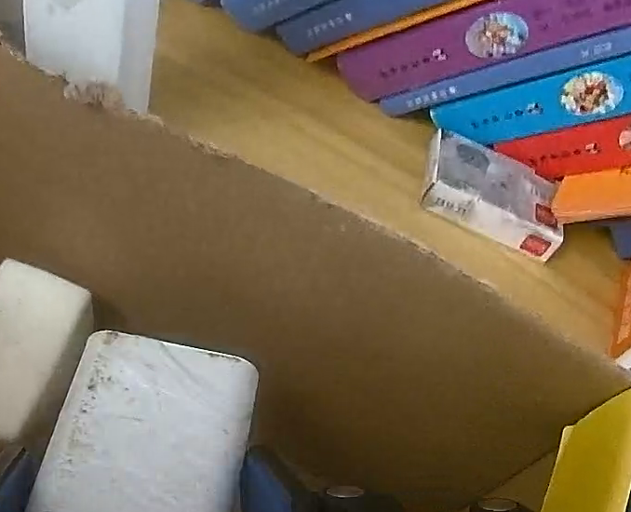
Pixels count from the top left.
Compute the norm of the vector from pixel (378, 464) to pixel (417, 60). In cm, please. around 14.6 centimeters
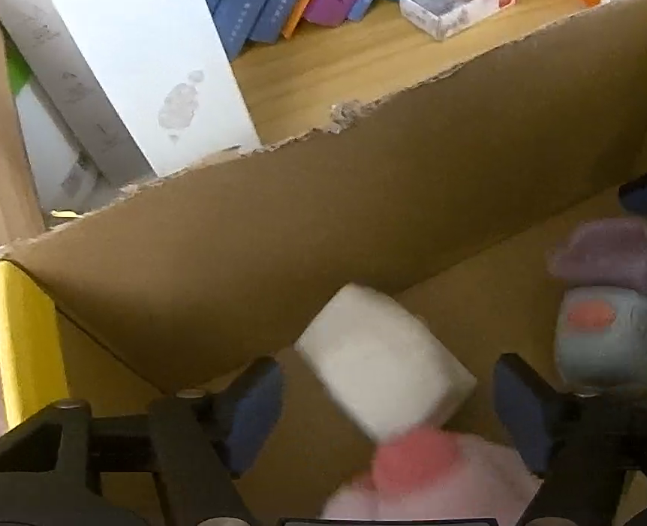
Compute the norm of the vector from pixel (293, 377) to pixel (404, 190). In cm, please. around 9.3 centimeters
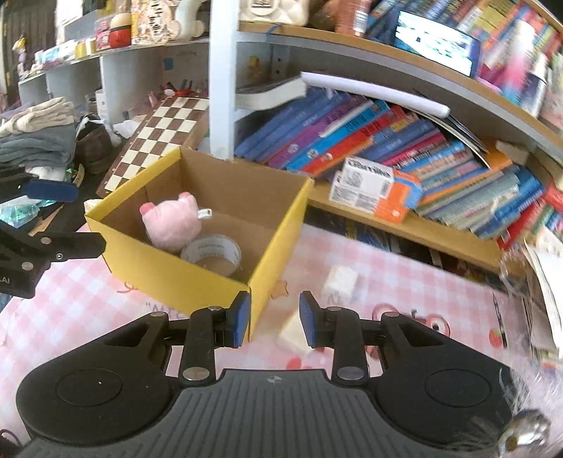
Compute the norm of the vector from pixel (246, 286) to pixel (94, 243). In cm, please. around 13.1 centimeters
